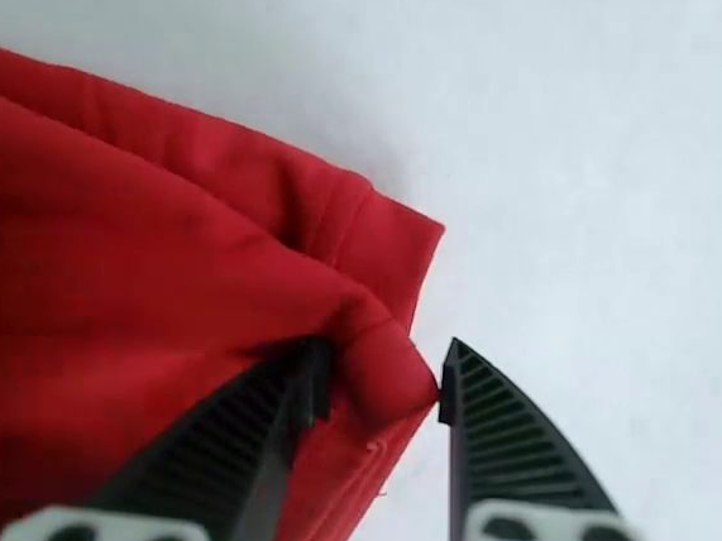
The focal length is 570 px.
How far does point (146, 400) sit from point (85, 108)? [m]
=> roughly 0.069 meters
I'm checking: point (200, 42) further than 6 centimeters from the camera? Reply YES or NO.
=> YES
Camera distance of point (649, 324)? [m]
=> roughly 0.153 meters
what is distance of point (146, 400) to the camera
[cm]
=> roughly 13.6 centimeters
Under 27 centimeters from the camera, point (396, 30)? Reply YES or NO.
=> YES
